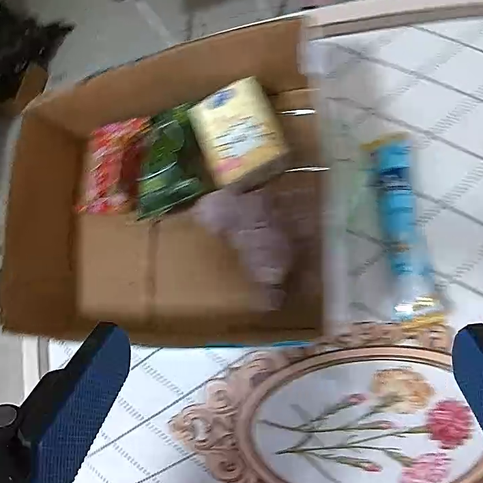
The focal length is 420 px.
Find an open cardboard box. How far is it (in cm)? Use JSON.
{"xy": [41, 184], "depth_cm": 42.1}
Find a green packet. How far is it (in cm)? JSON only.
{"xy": [167, 164], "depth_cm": 38.7}
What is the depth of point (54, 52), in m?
1.675
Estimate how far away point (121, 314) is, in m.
0.418
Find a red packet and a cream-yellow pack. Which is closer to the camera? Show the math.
Red packet: at (109, 164), depth ~ 43.1 cm
Cream-yellow pack: at (239, 133), depth ~ 37.2 cm
Depths: 37.2 < 43.1
Answer: cream-yellow pack
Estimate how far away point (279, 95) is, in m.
0.426
